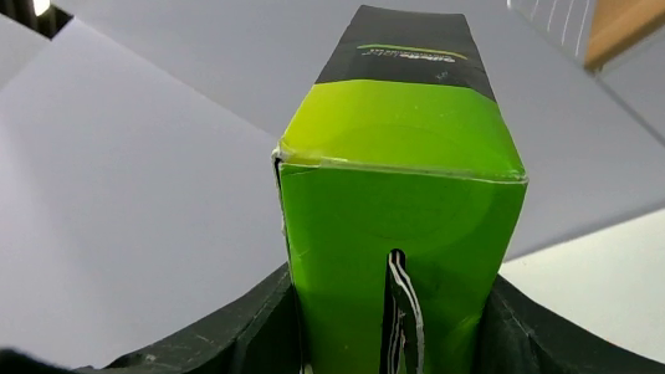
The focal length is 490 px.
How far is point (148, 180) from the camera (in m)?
0.799
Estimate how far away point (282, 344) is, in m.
0.107
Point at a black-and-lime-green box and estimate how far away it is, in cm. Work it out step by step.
Pixel: (397, 159)
Opposite edges: (285, 219), (511, 232)
Size in pixels = sqrt((511 - 285)^2 + (232 - 219)^2) = 226 px
Physical size ≈ 4.7 cm
Distance from the camera = focal length * physical size / size in pixels = 490 * 4.7 / 226 = 10.2 cm
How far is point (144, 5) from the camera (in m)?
0.772
